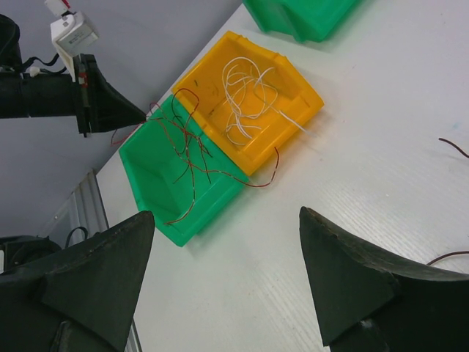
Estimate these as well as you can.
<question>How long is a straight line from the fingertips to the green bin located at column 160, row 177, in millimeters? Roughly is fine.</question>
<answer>325mm</answer>
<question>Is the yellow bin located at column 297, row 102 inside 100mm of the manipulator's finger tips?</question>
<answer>No</answer>
